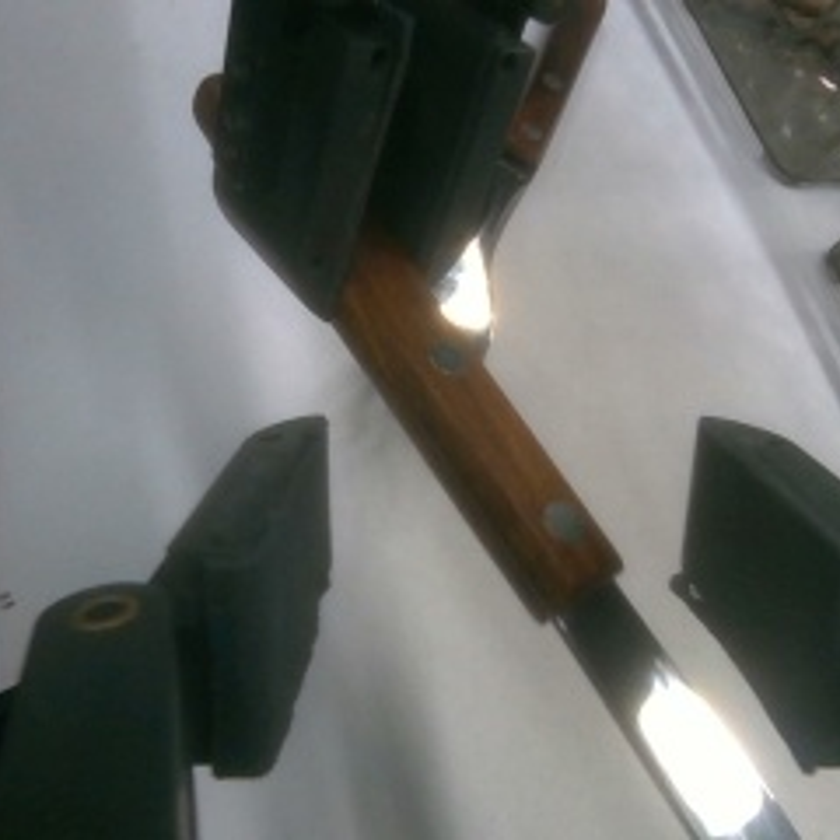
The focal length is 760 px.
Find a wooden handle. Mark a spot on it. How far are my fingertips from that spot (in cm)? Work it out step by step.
Where the fingertips would meet: at (500, 465), depth ≈ 11.2 cm
Wooden handle: at (509, 491), depth ≈ 9.8 cm
Forward = object depth - fingertip depth = 9.8 - 11.2 = -1.4 cm
Right of the fingertips ≈ 0.0 cm
Down from the fingertips ≈ 0.3 cm
Total distance = √(forward² + right² + down²) = √((-1.4)² + 0.0² + 0.3²) = 1.4 cm
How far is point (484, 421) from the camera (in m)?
0.102
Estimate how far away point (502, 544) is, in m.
0.098
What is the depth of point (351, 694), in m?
0.144
